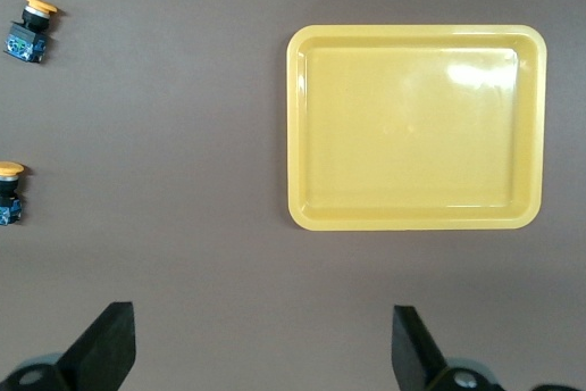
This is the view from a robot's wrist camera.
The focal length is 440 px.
Viewed in portrait after an anticlockwise quarter-turn, does the yellow-capped button at (2, 168) lie toward the top or bottom?
Bottom
The yellow-capped button at (2, 168) should sit in the middle of the final image. Trimming is not allowed, only adding canvas: which side, right or left?
Left
Scanning sideways across the image, starting from which edge, left or right, would the yellow tray at (416, 121) turn up later?
Left
